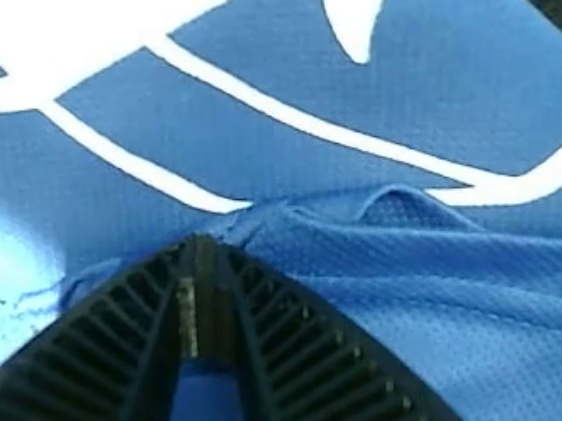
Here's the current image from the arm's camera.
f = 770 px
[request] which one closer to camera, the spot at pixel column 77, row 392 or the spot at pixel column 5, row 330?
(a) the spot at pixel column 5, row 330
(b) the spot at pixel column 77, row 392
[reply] (b)
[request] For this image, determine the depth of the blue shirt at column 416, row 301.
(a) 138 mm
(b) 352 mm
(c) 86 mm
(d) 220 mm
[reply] (a)
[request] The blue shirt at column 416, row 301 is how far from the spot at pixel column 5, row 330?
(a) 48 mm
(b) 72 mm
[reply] (b)
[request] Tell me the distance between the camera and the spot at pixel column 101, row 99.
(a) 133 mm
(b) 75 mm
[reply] (a)
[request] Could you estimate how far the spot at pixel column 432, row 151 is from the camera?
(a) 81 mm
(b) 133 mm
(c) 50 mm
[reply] (b)
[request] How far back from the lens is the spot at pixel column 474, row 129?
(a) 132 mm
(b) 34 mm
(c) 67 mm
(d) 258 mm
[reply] (a)
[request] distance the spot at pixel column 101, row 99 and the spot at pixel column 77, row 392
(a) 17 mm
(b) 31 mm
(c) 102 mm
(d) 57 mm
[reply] (d)
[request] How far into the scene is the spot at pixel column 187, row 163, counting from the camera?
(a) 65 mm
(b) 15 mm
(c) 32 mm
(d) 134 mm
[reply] (d)
